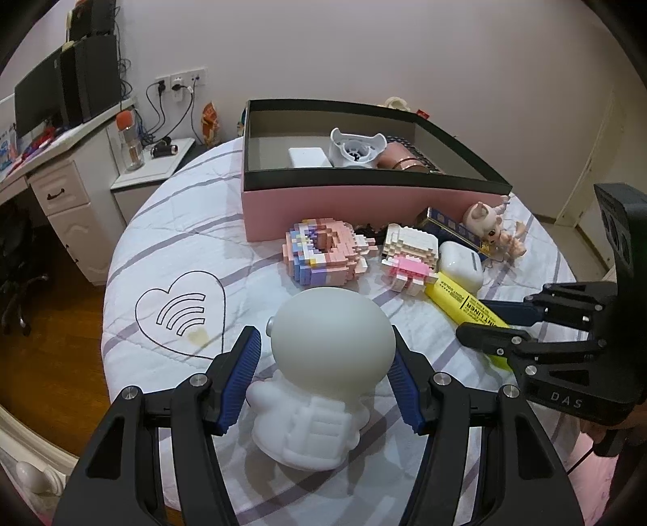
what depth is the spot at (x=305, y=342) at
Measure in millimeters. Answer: 80 mm
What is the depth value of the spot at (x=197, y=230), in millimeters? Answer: 184 mm
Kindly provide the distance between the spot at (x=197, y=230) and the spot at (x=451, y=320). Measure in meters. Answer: 0.205 m
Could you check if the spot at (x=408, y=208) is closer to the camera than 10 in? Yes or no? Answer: Yes
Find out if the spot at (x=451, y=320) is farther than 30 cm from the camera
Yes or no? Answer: No
